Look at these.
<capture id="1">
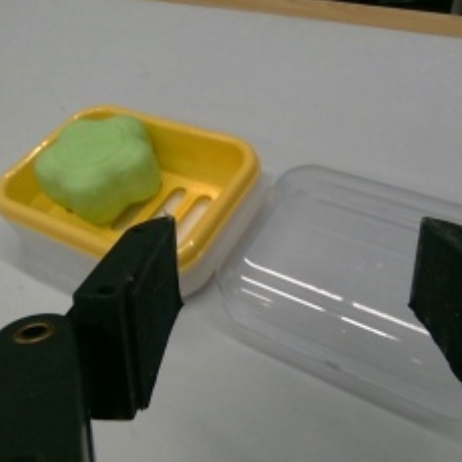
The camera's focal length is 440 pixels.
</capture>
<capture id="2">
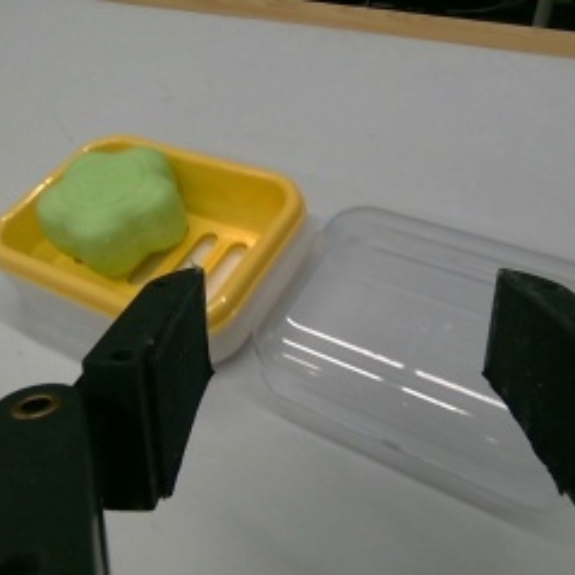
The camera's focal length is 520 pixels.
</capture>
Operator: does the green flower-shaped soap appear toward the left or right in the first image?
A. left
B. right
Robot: A. left
